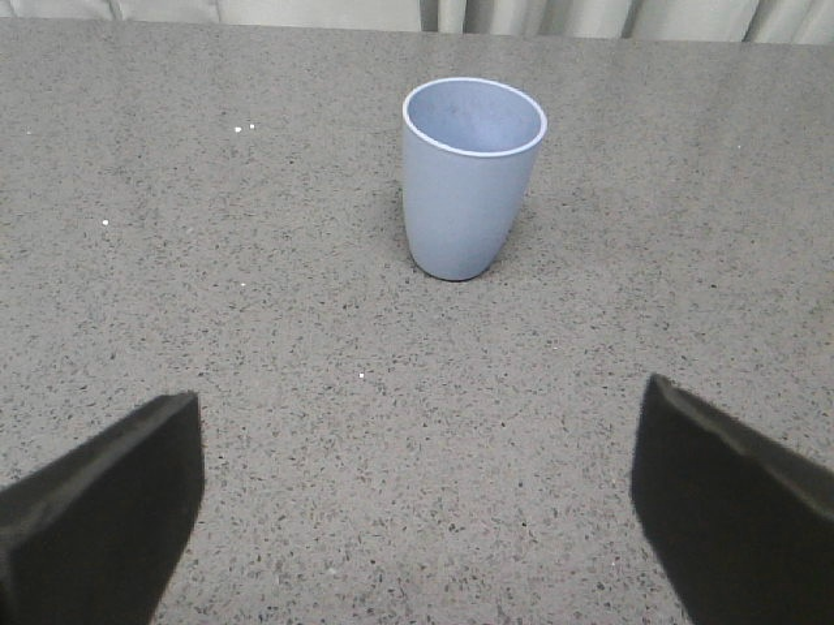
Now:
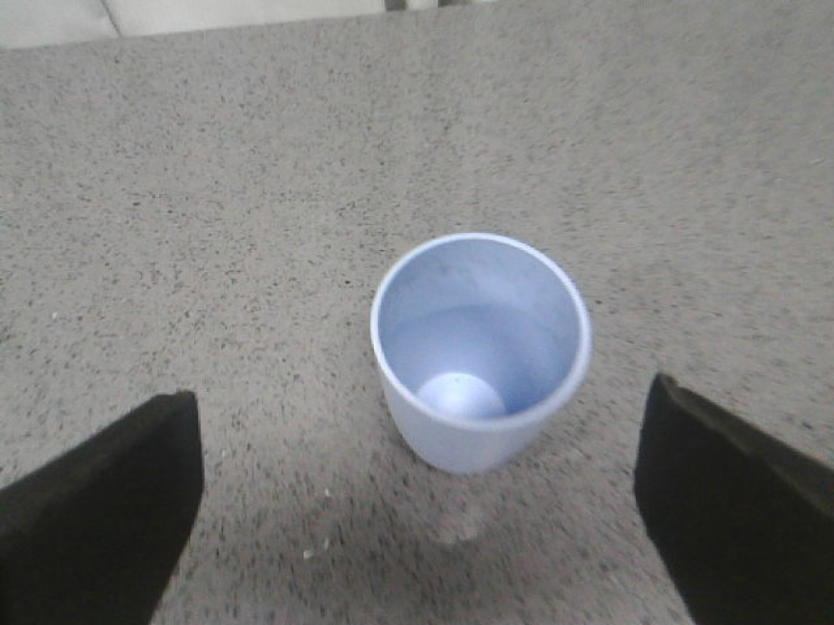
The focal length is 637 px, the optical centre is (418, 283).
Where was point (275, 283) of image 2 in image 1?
[322, 166]
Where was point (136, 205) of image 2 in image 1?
[223, 113]
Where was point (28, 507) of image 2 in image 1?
on the gripper
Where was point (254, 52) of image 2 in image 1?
[320, 43]
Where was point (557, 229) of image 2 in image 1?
[537, 161]
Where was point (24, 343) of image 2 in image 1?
[132, 176]
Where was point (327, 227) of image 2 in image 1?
[365, 141]
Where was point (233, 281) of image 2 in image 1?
[291, 162]
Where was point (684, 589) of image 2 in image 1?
on the gripper
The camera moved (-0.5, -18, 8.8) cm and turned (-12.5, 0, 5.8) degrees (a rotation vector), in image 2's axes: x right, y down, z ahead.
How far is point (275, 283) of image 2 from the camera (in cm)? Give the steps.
In image 1: (322, 166)
Lens distortion: small
Corrected for the turn = (322, 166) rotated by (12.5, 0, -5.8) degrees = (296, 25)
Shift in y = 25 - 283 = -258 px
Pixels from centre = 25 - 283 = -258 px
Depth = (focal length · move down - pixels from centre · move ahead) / shift = (637 · (-18) - (-258) · 8.8) / (-258) = (-11466 - (-2270.4)) / (-258) = -9195.6 / (-258) = 35.6 cm
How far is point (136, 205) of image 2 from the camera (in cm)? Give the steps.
In image 1: (223, 113)
Lens distortion: small
Corrected for the turn = (223, 113) rotated by (12.5, 0, -5.8) degrees = (182, -24)
Shift in y = -24 - 205 = -229 px
Pixels from centre = -24 - 283 = -307 px
Depth = (focal length · move down - pixels from centre · move ahead) / shift = (637 · (-18) - (-307) · 8.8) / (-229) = (-11466 - (-2701.6)) / (-229) = -8764.4 / (-229) = 38.3 cm
